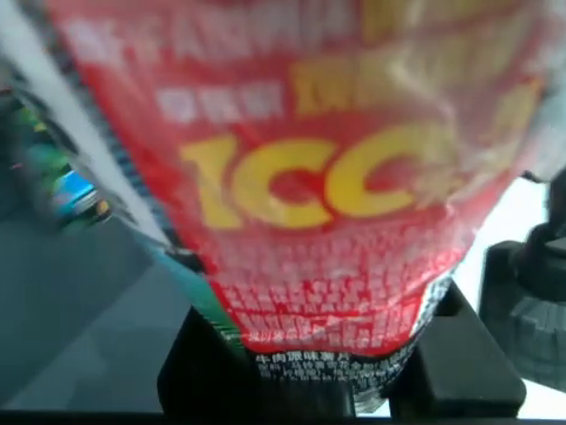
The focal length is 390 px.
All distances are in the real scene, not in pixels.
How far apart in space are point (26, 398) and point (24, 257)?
129 millimetres

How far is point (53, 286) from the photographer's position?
0.333 metres

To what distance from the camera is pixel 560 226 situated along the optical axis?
372 millimetres

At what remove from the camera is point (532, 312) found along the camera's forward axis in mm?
404

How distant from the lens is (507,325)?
0.399 m

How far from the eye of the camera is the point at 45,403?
271 mm

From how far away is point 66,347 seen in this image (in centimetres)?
29.9

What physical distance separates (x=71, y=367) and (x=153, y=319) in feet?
0.222

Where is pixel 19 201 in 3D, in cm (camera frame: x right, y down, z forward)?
(-26.1, -1.1, 38.3)

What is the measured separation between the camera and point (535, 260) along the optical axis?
40.3 cm

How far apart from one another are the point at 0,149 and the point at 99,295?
0.161 meters

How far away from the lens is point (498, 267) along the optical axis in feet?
1.474

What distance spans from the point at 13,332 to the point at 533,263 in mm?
490

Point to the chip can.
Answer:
(310,178)

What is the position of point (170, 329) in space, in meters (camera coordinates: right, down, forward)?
(-0.093, 0.098, 0.321)
